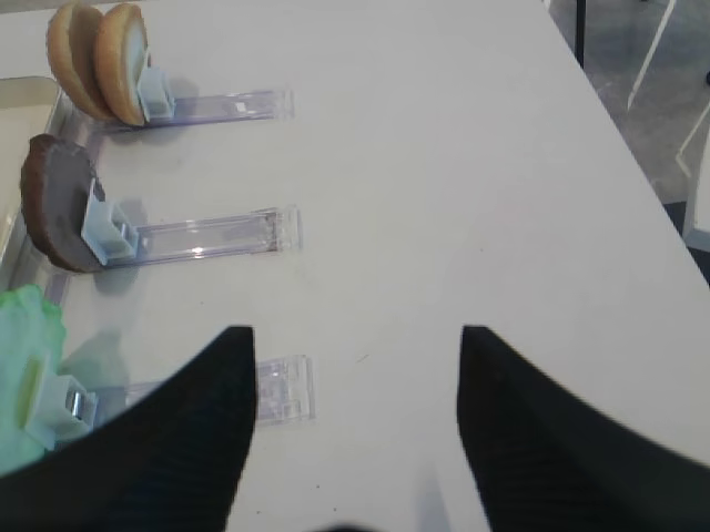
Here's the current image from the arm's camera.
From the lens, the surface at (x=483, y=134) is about 17.9 inches away.
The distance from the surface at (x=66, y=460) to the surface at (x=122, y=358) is 12.0 inches.
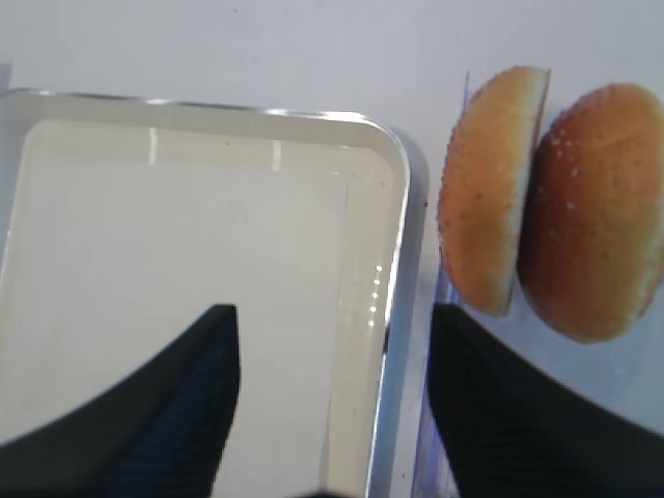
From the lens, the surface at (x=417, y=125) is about 10.4 inches away.
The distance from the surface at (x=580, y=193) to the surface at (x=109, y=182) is 9.9 inches.
